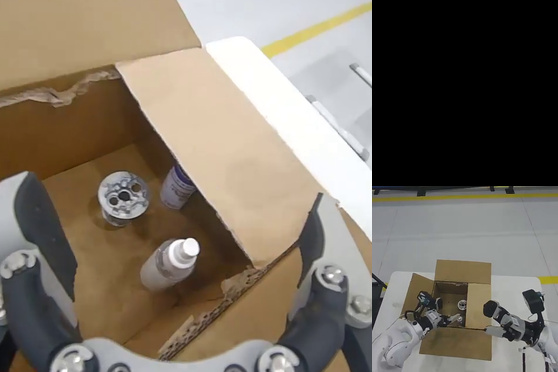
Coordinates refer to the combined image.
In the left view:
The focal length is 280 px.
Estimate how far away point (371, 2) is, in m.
2.745
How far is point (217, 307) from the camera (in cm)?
20.0
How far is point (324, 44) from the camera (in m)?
2.035
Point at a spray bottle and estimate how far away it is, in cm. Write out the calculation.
Pixel: (170, 262)
Endpoints: (156, 249), (185, 279)
Apparent size = √((185 − 156)² + (279 − 249)²) = 42 px
True size ≈ 3.9 cm
Distance = focal length × true size ÷ apparent size = 280 × 3.9 ÷ 42 = 26.0 cm
